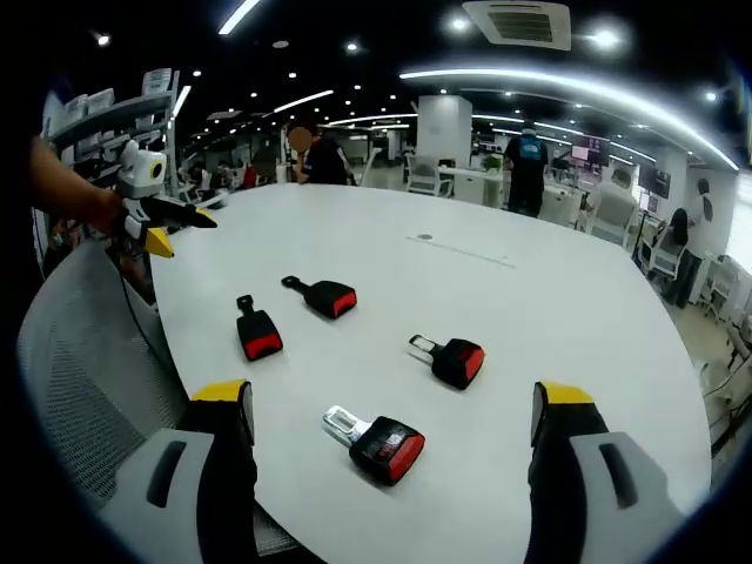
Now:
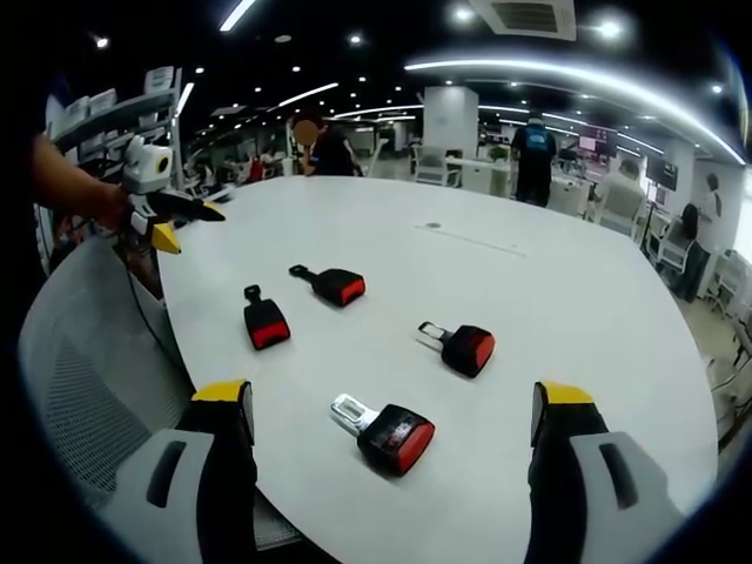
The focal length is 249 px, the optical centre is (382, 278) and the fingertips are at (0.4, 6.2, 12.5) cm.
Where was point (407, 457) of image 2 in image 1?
[397, 467]
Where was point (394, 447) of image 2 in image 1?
[385, 457]
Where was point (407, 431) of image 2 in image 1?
[397, 443]
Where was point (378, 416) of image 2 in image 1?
[370, 427]
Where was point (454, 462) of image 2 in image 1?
[445, 471]
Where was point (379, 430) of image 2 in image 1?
[370, 441]
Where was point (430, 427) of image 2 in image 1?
[420, 438]
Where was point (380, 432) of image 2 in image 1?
[371, 443]
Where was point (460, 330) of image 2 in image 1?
[450, 344]
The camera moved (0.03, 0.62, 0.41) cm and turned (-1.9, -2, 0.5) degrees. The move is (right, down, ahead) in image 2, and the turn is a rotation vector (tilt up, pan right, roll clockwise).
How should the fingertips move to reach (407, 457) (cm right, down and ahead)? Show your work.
Match in image 1: (397, 467)
Lens distortion: too large to triangulate
Depth by eye ≈ 14.6 cm
Right of the camera ≈ 1.8 cm
Down from the camera ≈ 13.0 cm
From the fingertips = (right, down, depth) - fingertips = (1.8, 13.0, 14.6) - (0.4, 6.2, 12.5) = (1.4, 6.8, 2.1) cm
If I closed now, would that point be between the fingertips? no
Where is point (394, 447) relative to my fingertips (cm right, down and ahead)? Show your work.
Match in image 1: (385, 457)
Lens distortion: too large to triangulate
Depth by eye ≈ 15.0 cm
Right of the camera ≈ 0.8 cm
Down from the camera ≈ 12.2 cm
From the fingertips = (right, down, depth) - fingertips = (0.8, 12.2, 15.0) - (0.4, 6.2, 12.5) = (0.4, 6.0, 2.5) cm
If I closed now, would that point be between the fingertips? no
